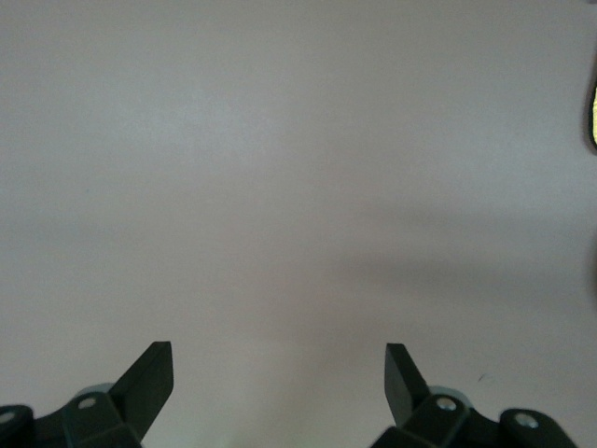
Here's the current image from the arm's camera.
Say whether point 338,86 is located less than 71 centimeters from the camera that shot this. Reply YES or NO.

YES

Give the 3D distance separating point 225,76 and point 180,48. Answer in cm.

approx. 8.2 centimeters

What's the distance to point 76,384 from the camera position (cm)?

approx. 67.0 centimeters

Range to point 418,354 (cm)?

approx. 63.3 centimeters

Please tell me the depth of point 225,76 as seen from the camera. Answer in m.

approx. 0.566 meters

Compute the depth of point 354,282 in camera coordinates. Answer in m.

approx. 0.615 meters

